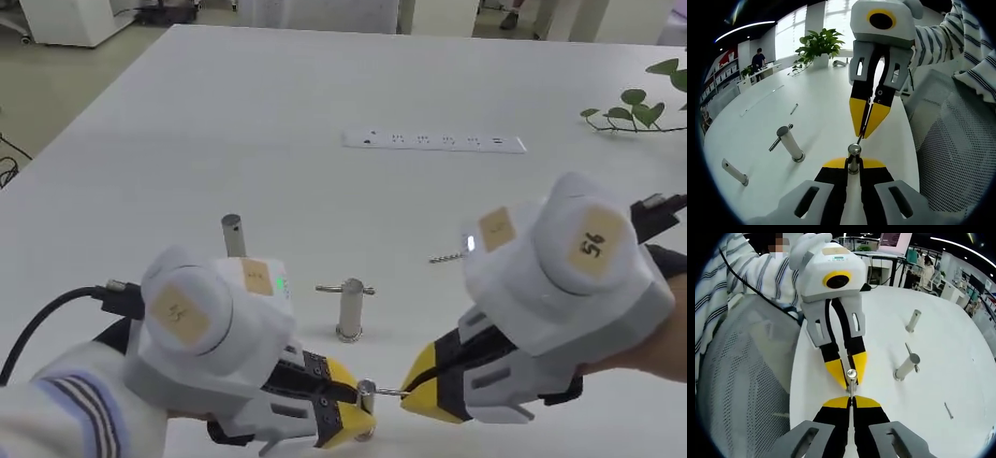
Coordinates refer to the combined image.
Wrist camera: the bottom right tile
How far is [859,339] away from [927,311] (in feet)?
1.29

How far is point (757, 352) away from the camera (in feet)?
0.49

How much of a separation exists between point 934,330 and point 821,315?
35.1 centimetres

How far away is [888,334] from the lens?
0.25 m

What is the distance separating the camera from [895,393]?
16.2 centimetres

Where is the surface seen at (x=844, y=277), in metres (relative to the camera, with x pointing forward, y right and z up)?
(0.082, -0.001, 0.061)

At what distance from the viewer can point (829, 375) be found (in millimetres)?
188

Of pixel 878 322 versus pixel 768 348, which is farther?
pixel 878 322

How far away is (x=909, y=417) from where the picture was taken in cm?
12.9

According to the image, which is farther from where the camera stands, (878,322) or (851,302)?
(878,322)

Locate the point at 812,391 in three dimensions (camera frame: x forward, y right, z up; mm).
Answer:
(169, -58, -81)

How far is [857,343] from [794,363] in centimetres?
14.3

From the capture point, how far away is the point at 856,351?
140 mm

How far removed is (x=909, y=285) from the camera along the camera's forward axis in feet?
5.54

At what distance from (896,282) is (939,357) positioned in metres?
1.92

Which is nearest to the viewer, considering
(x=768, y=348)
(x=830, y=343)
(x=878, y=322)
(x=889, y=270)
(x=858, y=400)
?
(x=858, y=400)

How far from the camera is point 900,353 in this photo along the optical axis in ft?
0.70
